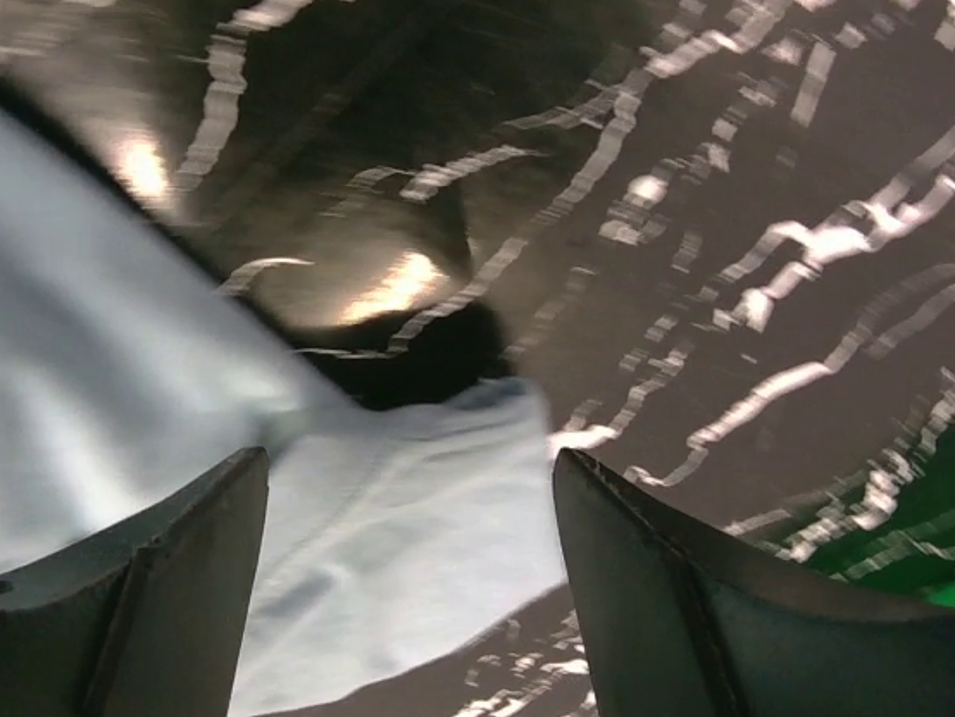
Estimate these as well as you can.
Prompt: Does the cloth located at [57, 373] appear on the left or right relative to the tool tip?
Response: Left, as far as I can tell.

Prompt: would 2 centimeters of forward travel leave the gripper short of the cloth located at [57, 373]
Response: No.

